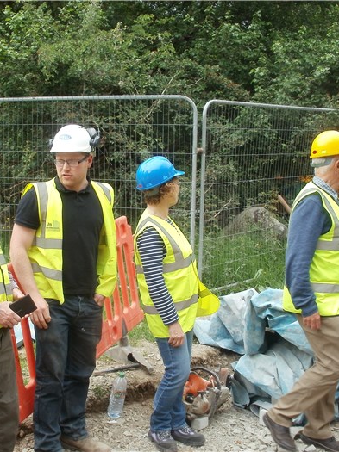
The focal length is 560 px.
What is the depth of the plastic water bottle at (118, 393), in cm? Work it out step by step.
Endpoints: (122, 371), (113, 421)
Physical size ~ 39.6 cm
Size in the image = sqrt((122 - 113)**2 + (421 - 371)**2) = 51 px
Depth = focal length * physical size / size in the image = 560 * 39.6 / 51 = 434.8 cm
